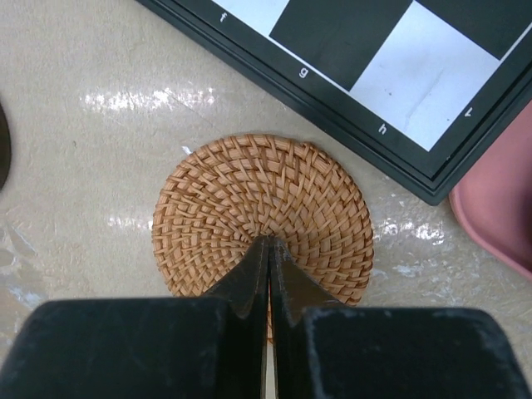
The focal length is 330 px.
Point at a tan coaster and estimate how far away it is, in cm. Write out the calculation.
Location: (244, 187)
Opposite edges: (155, 212), (370, 223)
Size in pixels = sqrt((370 - 155)^2 + (223 - 212)^2) = 215 px
Physical size: about 10.1 cm
Distance = focal length * physical size / size in pixels = 330 * 10.1 / 215 = 15.5 cm
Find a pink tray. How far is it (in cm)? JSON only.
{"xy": [492, 197], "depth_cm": 13.2}
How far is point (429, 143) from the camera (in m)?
0.117
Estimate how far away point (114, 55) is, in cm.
14.8
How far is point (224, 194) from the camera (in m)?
0.151
